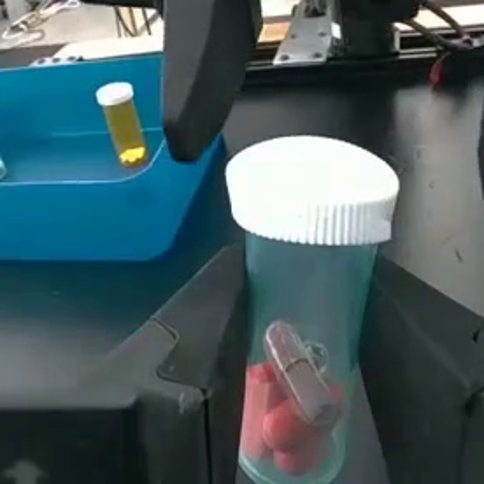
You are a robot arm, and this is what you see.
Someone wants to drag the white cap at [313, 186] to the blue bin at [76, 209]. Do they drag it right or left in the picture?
left
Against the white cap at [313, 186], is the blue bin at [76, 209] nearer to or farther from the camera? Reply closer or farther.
farther
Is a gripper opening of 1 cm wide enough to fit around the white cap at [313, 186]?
no
